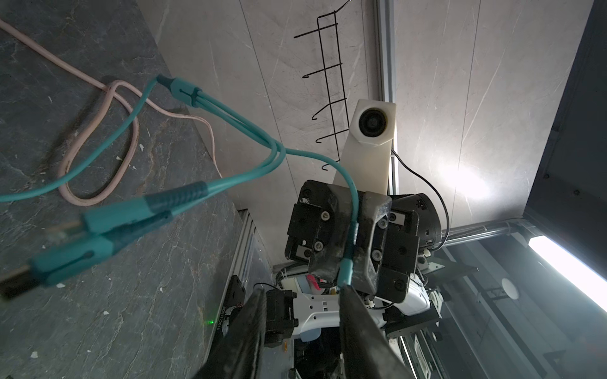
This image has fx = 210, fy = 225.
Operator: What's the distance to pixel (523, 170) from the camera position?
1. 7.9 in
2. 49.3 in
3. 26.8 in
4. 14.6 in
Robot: 3.
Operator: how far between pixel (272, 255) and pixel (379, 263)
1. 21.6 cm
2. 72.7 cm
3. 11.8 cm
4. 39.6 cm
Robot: 2.
